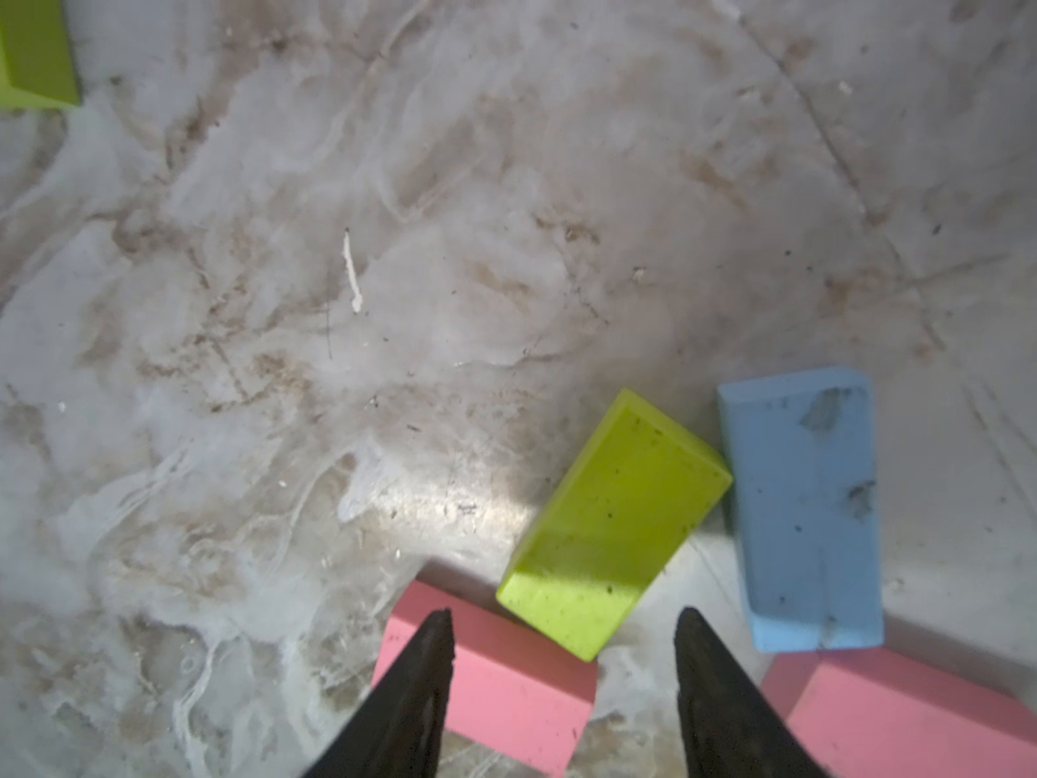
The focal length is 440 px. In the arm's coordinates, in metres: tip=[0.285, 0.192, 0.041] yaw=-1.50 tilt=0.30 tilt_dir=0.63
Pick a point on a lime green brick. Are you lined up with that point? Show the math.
Lime green brick: at (616, 521)
Spot straight below the gripper: (578, 588)
Gap right in the picture: about 0.009 m
Gap up in the picture: about 0.018 m
Picture right, in the arm's axes = (cos(yaw), sin(yaw)) = (cos(-1.50), sin(-1.50)) = (0.071, -0.997)
Picture up, in the arm's axes = (-sin(yaw), cos(yaw)) = (0.997, 0.071)
Move = gap right * picture right + gap up * picture up = 0.009 * (0.071, -0.997) + 0.018 * (0.997, 0.071) = (0.019, -0.008) m
New position = tip + move = (0.285, 0.192) + (0.019, -0.008) = (0.304, 0.184) m
Distance to move = sqrt(0.019^2 + (-0.008)^2) = 0.021 m
Lined up (within 0.02 m)? 0.021 >= 0.02, so no
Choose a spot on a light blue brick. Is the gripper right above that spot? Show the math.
Light blue brick: at (803, 513)
Spot straight below the gripper: (578, 588)
Gap right in the picture: about 0.050 m
Gap up in the picture: about 0.024 m
Picture right, in the arm's axes = (cos(yaw), sin(yaw)) = (cos(-1.50), sin(-1.50)) = (0.071, -0.997)
Picture up, in the arm's axes = (-sin(yaw), cos(yaw)) = (0.997, 0.071)
Move = gap right * picture right + gap up * picture up = 0.050 * (0.071, -0.997) + 0.024 * (0.997, 0.071) = (0.027, -0.048) m
New position = tip + move = (0.285, 0.192) + (0.027, -0.048) = (0.312, 0.144) m
Distance to move = sqrt(0.027^2 + (-0.048)^2) = 0.055 m
Lined up (within 0.02 m)? 0.055 >= 0.02, so no
